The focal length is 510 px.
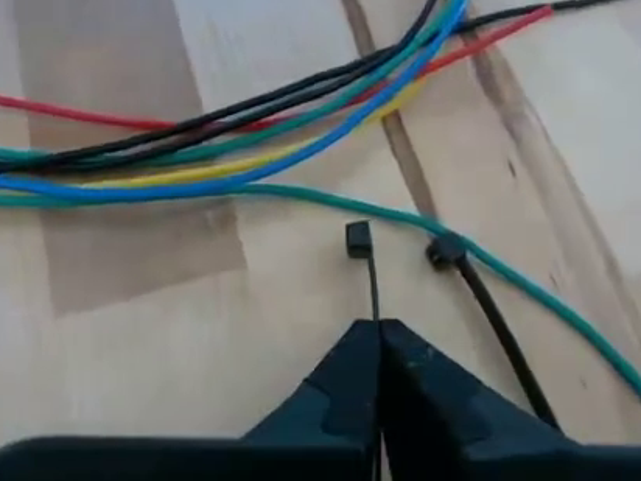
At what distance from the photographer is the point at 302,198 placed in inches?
5.01

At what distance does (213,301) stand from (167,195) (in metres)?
0.028

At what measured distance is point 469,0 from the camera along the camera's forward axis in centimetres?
15.9

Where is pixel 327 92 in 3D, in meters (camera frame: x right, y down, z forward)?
(0.002, -0.041, 0.140)

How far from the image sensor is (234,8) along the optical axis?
0.152m

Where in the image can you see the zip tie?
(374, 287)

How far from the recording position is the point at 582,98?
14.7 centimetres

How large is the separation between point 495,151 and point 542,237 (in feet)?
0.088

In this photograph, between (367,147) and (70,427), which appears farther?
(367,147)

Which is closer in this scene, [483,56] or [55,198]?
[55,198]

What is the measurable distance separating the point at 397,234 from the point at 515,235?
0.100 feet

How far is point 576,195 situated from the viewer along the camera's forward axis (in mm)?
133

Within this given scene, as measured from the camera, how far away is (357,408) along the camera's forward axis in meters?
0.066

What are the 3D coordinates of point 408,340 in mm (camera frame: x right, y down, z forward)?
(16, 18, 92)

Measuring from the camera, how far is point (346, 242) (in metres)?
0.124

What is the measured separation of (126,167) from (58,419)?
0.201 feet

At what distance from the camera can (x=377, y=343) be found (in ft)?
0.297
